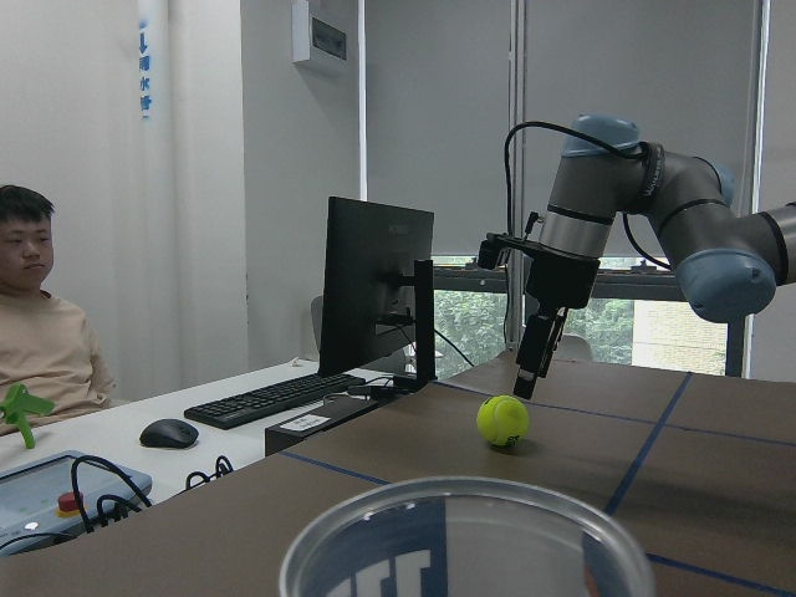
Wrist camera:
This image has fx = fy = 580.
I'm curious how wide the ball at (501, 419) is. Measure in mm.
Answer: 69 mm.
